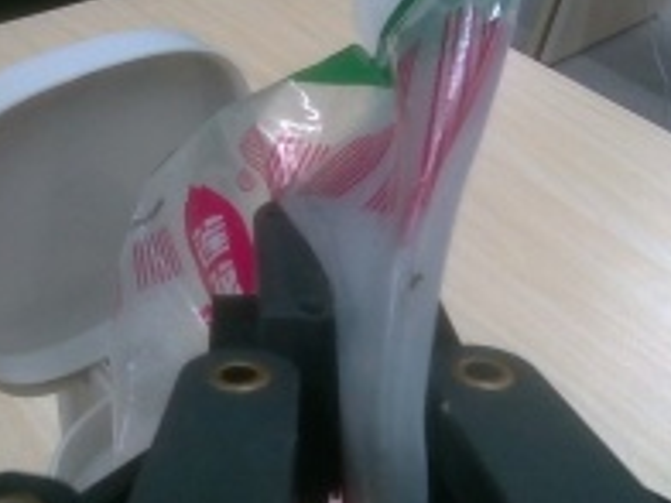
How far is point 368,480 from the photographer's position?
78mm

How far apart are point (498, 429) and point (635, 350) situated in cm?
30.7

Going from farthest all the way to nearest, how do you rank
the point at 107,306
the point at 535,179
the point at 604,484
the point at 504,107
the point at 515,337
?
the point at 504,107 → the point at 535,179 → the point at 515,337 → the point at 107,306 → the point at 604,484

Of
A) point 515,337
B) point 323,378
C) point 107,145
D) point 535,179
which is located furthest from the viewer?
point 535,179

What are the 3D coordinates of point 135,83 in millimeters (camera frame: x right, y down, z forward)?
(-39, -32, 138)

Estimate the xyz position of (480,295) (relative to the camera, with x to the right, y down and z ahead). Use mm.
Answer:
(66, 20, 357)

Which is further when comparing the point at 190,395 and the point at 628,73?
the point at 628,73

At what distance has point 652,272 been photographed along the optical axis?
1.279 feet

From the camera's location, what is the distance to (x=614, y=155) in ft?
1.508

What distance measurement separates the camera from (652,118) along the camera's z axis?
1.815 meters

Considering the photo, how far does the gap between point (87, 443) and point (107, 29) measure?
0.378 m

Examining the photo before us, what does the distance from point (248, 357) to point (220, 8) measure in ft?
1.571

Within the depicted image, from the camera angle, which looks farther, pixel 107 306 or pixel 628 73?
pixel 628 73

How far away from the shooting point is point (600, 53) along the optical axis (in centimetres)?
199.5

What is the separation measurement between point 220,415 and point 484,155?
389 mm

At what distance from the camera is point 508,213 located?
1.326 ft

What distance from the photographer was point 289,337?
8.3 cm

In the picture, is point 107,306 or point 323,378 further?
point 107,306

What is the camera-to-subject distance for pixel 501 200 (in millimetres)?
411

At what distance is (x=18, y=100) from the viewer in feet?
0.396

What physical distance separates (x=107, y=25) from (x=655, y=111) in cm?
163.9

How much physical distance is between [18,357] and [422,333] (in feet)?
0.361

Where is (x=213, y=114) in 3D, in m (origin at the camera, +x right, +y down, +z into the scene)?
(-0.027, -0.030, 0.160)
